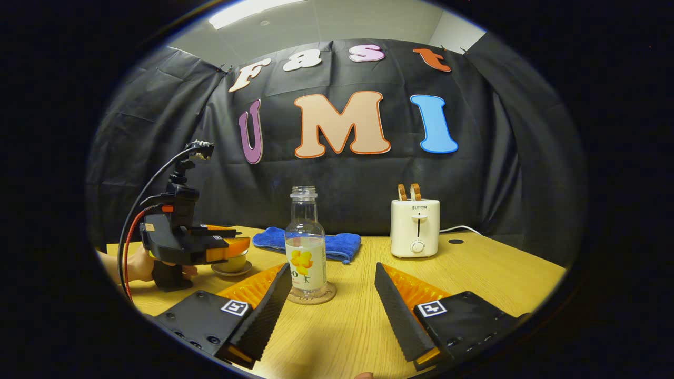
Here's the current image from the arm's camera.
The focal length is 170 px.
Question: What depth does the camera see the point at (329, 313) at? Reply in plain English.
Answer: About 21.0 cm.

Question: Tell me the distance from the viewpoint to the point at (455, 175). Reply in plain English.
Answer: That's 58.4 cm.

Question: How much deeper does the point at (295, 115) sit in the image than the point at (472, 235)? Reply in plain English.
Answer: By about 18.3 cm.

Question: Could you estimate how far the point at (462, 121) is from the camera? Reply in plain English.
Answer: I'd say 55.5 cm.

